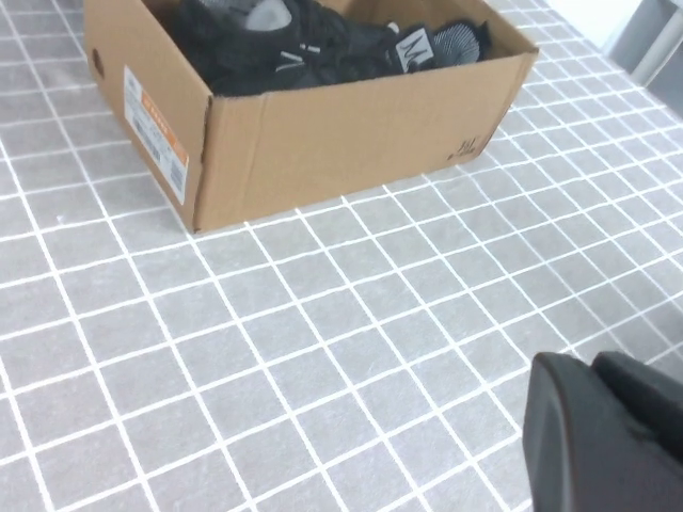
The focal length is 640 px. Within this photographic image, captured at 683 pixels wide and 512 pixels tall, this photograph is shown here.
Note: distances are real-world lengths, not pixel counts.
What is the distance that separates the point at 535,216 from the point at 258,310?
0.971ft

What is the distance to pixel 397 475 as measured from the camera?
15.59 inches

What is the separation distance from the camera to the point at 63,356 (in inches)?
15.31

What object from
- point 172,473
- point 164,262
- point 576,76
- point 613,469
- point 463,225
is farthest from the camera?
point 576,76

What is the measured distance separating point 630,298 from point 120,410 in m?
0.43

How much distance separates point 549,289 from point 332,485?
26.5cm

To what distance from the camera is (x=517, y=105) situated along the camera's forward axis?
0.74 metres

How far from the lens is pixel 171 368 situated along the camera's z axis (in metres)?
0.40

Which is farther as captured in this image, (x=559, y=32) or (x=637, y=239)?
(x=559, y=32)

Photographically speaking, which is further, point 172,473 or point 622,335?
point 622,335

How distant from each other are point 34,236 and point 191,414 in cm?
17.0

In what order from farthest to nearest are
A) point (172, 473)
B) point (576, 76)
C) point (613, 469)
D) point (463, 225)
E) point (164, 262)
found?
point (576, 76), point (463, 225), point (164, 262), point (172, 473), point (613, 469)

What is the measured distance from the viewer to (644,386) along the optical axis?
0.10 metres

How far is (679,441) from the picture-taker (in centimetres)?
8.1

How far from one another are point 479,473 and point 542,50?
631mm

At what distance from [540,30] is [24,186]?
0.71 meters

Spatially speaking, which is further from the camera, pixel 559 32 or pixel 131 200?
pixel 559 32

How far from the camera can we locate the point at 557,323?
51.7 centimetres

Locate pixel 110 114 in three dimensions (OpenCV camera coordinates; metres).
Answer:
(-0.189, -0.125, 0.540)

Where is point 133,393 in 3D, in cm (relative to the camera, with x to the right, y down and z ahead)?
(-12.1, 7.7, 38.6)

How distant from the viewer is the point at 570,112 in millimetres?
759

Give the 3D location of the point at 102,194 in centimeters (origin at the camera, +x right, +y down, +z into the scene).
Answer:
(-17.4, -5.2, 48.1)

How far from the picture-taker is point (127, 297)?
428mm
